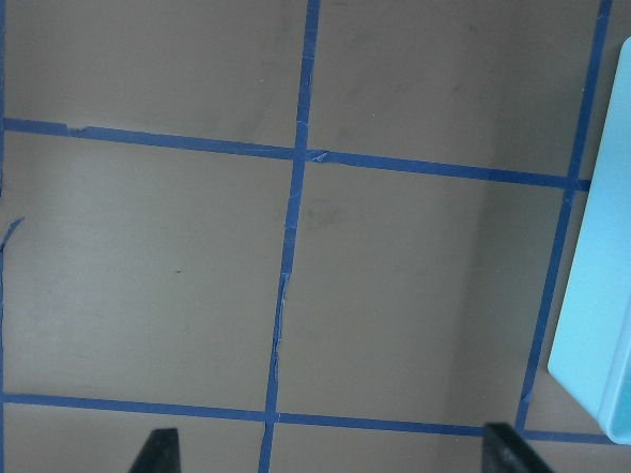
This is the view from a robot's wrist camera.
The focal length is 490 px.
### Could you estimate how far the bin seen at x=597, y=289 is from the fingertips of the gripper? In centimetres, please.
33.9 cm.

